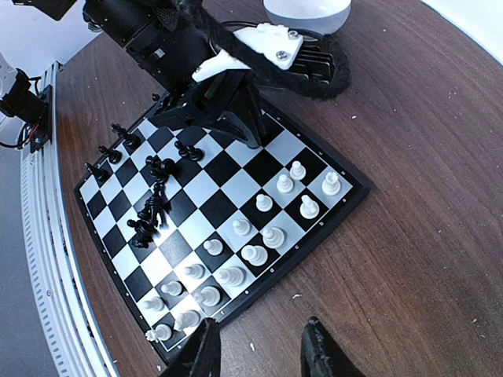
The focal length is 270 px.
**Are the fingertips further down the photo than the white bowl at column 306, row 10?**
yes

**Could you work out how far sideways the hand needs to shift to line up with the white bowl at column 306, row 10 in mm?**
63 right

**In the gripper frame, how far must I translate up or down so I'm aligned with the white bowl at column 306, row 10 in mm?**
178 up

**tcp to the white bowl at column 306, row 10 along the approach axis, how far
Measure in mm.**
290

